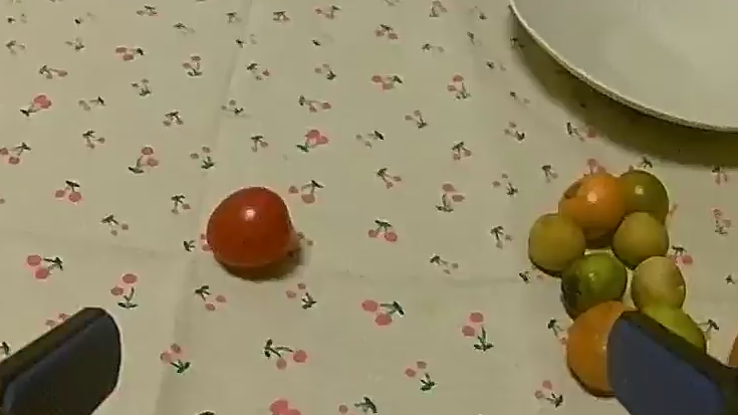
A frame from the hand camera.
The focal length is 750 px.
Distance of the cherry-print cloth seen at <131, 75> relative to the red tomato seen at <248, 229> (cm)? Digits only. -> 15.3
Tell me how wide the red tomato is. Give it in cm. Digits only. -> 3.7
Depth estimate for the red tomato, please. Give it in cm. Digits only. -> 31.5
